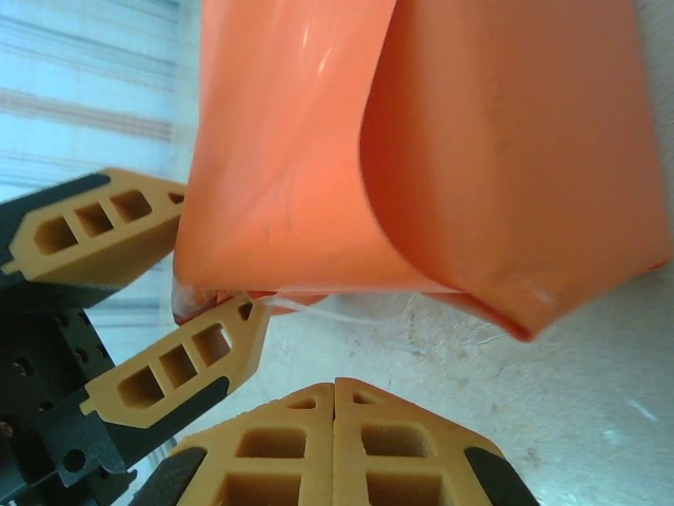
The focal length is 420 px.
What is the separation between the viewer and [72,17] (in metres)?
0.63

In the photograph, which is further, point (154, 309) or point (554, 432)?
point (154, 309)

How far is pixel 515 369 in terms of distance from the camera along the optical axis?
0.12 metres

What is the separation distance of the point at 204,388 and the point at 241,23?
0.10 meters

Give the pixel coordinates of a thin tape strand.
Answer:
(317, 311)

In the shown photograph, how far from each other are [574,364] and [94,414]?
131 mm

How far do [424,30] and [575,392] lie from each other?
99 millimetres

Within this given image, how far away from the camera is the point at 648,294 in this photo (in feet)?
0.31

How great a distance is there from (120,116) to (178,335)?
66.6 cm

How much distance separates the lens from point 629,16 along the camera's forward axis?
9.2 cm

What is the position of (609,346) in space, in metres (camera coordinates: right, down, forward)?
(0.068, 0.024, 0.102)

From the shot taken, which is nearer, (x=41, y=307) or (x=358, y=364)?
(x=41, y=307)

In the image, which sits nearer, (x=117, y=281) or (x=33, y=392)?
(x=33, y=392)

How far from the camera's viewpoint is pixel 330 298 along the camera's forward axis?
21.7 centimetres

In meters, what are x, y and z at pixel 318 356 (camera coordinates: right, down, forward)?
(-0.009, 0.057, 0.224)

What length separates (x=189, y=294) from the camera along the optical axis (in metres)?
0.13

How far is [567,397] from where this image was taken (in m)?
0.11

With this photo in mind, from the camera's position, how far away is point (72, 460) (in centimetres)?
11.4
